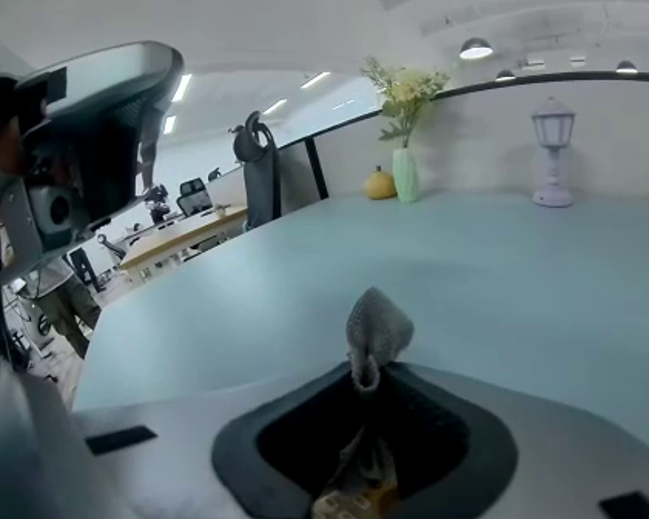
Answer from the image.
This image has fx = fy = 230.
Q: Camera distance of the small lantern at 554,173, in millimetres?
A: roughly 262 millimetres
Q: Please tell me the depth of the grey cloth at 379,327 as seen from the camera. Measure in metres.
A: roughly 0.102 metres
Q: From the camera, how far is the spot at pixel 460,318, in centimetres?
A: roughly 16.6 centimetres
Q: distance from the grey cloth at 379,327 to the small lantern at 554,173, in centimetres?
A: roughly 43.4 centimetres
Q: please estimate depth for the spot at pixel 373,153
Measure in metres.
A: roughly 0.655 metres
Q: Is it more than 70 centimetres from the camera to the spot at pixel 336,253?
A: no
